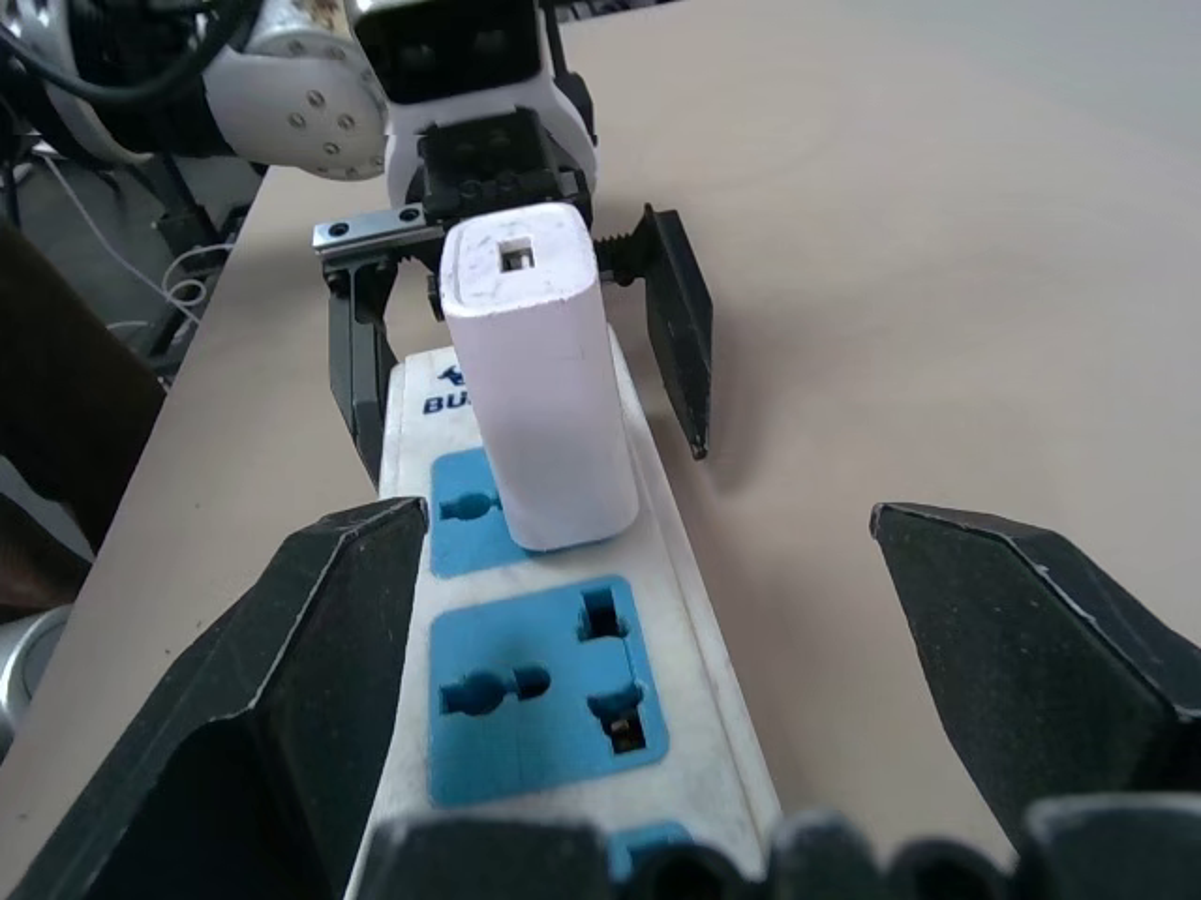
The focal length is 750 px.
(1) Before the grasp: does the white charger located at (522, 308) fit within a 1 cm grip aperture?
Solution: no
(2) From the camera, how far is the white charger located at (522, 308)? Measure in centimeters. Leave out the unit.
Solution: 11.3
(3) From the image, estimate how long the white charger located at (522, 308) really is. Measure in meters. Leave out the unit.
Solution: 0.063
